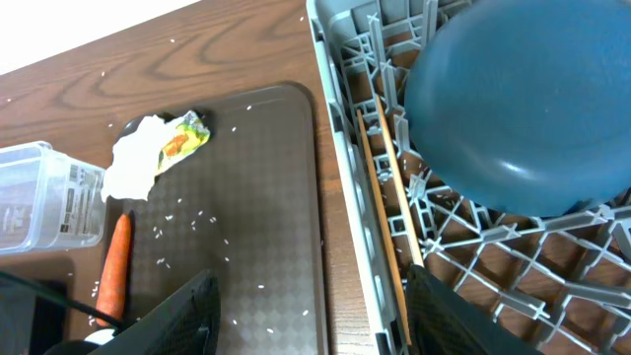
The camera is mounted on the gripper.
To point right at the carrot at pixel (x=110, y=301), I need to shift 25 centimetres left and 23 centimetres down.
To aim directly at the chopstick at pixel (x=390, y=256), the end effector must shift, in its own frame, down.
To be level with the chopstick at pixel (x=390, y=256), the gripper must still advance 18 centimetres.
